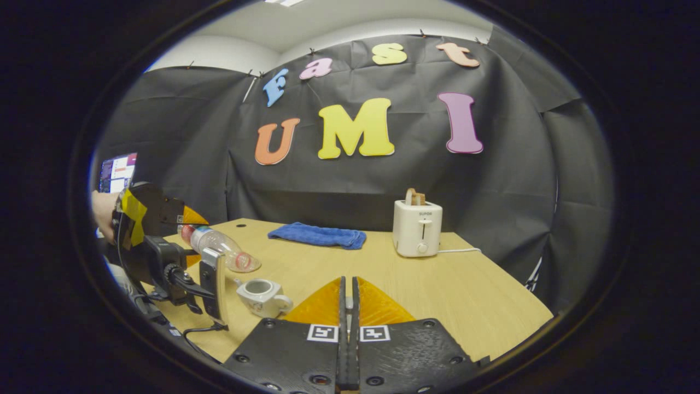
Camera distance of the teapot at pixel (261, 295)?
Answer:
18.3 cm
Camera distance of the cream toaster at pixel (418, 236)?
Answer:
43.8 cm
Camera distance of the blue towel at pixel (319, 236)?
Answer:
61.1 cm
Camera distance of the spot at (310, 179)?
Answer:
78.8 cm
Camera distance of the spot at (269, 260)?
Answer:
42.1 cm
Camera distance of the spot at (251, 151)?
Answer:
91.7 cm
